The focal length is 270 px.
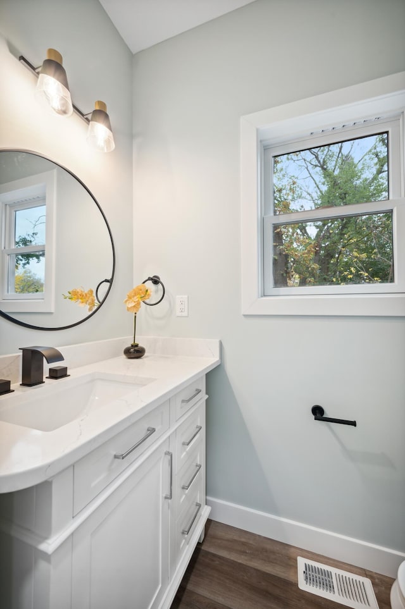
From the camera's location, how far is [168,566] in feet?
3.07

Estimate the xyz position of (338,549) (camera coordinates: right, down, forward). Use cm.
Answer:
(62, 112, 122)

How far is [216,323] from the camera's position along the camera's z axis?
1475 mm

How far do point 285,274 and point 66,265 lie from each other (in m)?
1.09

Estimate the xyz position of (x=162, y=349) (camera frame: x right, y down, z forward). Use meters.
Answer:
(-0.23, 0.27, 1.59)

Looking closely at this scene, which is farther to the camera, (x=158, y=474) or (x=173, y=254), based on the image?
(x=173, y=254)

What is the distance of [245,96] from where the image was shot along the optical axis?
1427mm

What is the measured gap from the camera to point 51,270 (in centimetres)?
113

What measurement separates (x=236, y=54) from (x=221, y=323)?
146cm

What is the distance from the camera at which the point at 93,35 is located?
55.2 inches

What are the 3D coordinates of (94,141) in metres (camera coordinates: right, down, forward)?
(-0.54, -0.81, 1.33)

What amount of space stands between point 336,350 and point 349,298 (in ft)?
0.83

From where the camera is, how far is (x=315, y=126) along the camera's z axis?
134 cm

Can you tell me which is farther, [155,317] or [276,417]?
[155,317]

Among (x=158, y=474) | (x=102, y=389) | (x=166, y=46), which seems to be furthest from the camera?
(x=166, y=46)

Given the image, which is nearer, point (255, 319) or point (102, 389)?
point (102, 389)

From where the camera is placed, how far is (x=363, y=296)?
48.4 inches

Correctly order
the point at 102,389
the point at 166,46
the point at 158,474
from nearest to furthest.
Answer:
1. the point at 158,474
2. the point at 102,389
3. the point at 166,46

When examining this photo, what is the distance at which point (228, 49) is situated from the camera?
1472mm

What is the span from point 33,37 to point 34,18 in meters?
0.09

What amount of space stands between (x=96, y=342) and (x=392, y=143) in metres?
1.73

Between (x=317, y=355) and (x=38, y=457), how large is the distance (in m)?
1.17

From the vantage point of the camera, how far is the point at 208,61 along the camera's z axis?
1515 millimetres
